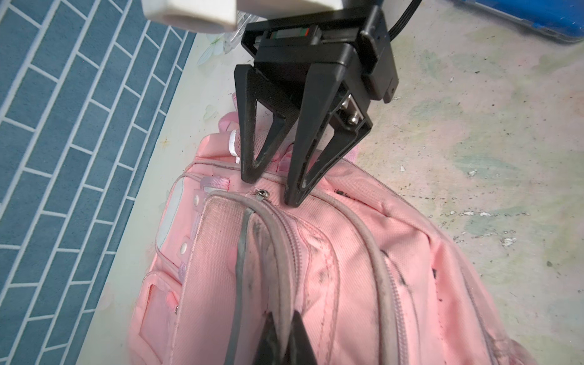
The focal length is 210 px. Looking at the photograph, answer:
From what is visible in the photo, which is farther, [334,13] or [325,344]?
[334,13]

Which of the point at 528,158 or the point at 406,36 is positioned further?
the point at 406,36

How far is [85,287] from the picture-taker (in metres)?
0.421

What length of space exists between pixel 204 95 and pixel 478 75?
46.6cm

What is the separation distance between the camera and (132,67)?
0.475 metres

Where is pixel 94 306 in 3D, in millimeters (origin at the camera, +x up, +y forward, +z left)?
(-264, 437, 453)

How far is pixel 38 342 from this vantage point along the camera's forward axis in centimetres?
36.0

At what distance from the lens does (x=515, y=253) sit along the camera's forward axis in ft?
0.634

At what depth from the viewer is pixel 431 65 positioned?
0.924 ft

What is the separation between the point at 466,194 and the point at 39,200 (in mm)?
650

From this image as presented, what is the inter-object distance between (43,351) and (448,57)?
2.703ft

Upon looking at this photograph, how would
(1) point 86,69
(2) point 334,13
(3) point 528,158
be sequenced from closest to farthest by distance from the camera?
1. (2) point 334,13
2. (3) point 528,158
3. (1) point 86,69

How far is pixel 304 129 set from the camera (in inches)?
4.91

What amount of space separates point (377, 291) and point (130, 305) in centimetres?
48.0

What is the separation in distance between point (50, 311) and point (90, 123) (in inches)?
14.17

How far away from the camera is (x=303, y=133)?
0.125m

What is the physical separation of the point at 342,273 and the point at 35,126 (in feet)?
1.795

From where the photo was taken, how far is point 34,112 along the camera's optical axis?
1.144 feet

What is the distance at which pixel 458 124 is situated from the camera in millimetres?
247

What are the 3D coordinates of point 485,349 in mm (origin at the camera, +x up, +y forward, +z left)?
(-98, 130, -121)

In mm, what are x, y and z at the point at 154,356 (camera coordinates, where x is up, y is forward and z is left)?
(-217, 254, 184)

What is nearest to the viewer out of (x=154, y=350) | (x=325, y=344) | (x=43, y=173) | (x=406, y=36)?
(x=325, y=344)

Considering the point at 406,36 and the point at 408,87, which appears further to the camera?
the point at 406,36
